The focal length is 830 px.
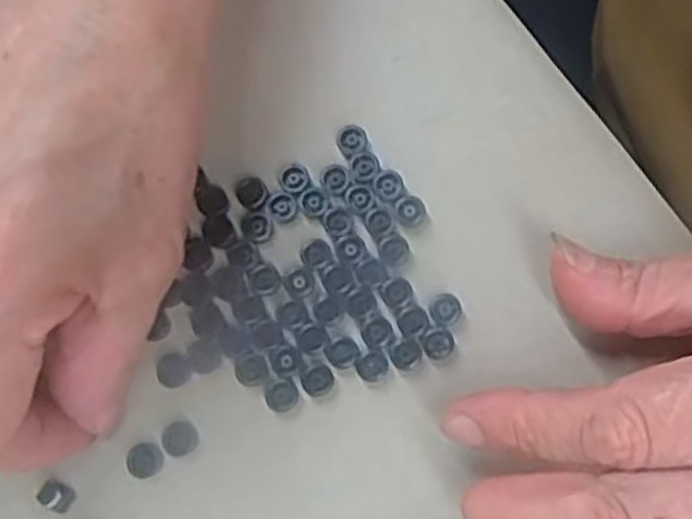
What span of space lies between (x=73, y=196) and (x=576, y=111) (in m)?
0.15

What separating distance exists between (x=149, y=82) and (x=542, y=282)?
12.4 cm

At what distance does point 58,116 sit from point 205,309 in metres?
0.08

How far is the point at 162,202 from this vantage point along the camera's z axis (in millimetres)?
199

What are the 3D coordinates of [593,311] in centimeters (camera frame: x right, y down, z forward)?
(6.5, 1.4, 21.7)

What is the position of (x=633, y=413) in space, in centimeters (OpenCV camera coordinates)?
(6.4, 3.4, 18.4)

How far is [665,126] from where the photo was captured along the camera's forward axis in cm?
28.5

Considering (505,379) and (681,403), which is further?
(505,379)

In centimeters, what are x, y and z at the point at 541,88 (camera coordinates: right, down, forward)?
(6.2, -5.4, 25.6)

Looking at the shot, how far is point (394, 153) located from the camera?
25.0 cm

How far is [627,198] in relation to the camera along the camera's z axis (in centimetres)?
24.4

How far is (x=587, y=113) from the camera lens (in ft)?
0.84

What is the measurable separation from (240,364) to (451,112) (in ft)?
0.32

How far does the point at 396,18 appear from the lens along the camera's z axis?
263 mm

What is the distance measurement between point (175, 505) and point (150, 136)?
0.11 m

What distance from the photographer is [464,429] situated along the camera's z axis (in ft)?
0.69

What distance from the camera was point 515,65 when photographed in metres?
0.26

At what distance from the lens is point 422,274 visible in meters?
0.24

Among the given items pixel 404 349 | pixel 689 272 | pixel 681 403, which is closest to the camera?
pixel 681 403

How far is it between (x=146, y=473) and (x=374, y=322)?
0.07 m

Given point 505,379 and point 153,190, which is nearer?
point 153,190

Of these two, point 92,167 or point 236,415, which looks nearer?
point 92,167

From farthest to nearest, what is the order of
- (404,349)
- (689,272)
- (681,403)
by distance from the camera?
(404,349), (689,272), (681,403)
